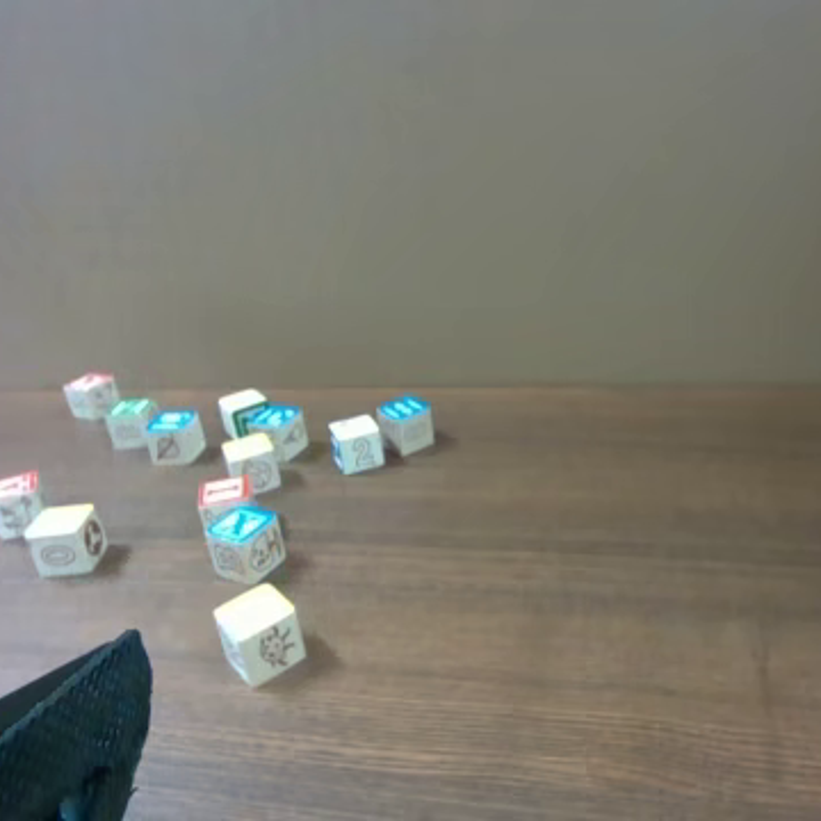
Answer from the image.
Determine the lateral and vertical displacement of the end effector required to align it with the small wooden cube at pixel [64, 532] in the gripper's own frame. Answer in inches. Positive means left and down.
[10.2, 6.7]
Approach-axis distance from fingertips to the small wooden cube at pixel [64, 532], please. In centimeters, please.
28.4
